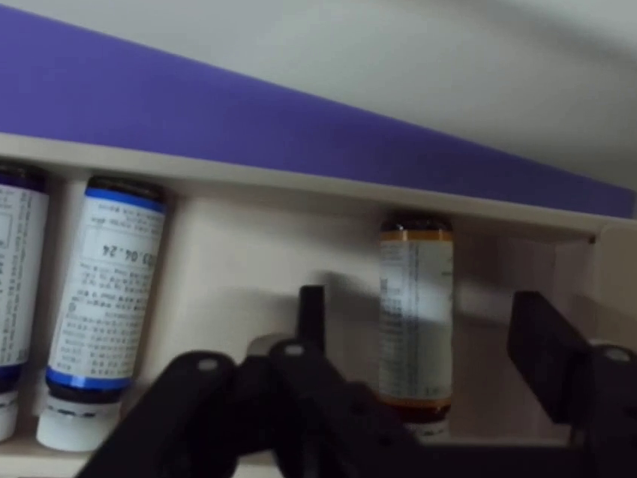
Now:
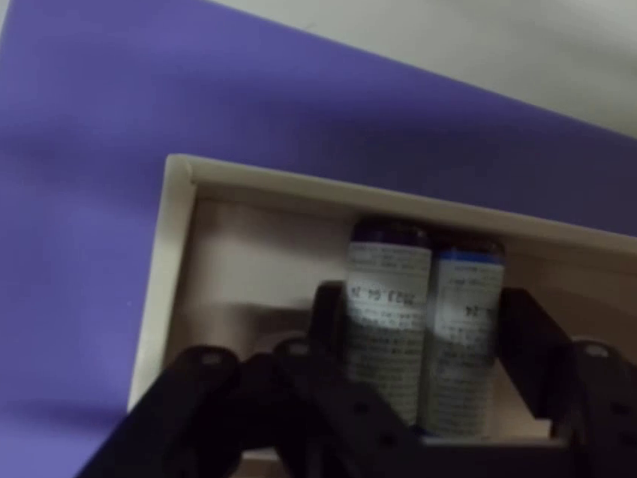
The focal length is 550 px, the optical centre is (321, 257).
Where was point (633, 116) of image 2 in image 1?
[354, 75]
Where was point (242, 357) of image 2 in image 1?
on the gripper
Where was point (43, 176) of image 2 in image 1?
out of view
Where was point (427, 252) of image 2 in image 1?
[44, 196]
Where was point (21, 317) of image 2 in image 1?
out of view
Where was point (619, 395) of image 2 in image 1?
on the gripper
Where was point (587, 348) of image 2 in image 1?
on the gripper
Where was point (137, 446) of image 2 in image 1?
on the gripper
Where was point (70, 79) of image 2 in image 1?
out of view
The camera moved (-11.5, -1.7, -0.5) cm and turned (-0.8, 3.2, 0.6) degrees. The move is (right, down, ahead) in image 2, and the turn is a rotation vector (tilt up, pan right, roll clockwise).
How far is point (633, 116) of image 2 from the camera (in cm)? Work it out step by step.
In image 1: (354, 75)
Lens distortion: small
Corrected for the turn = (354, 75) rotated by (0.8, -3.2, -0.6) degrees = (321, 67)
Shift in x = 321 − 633 = -312 px
Pixels from centre = 321 − 321 = 0 px
Depth = (focal length × move right − pixels from centre × move ahead) / shift = (550 × (-11.5) − 0 × (-0.5)) / (-312) = (-6325 − 0) / (-312) = -6325 / (-312) = 20.3 cm
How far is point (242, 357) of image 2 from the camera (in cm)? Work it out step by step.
In image 1: it moves with the camera, so can't triangulate
Estimated depth ≈ 16.1 cm
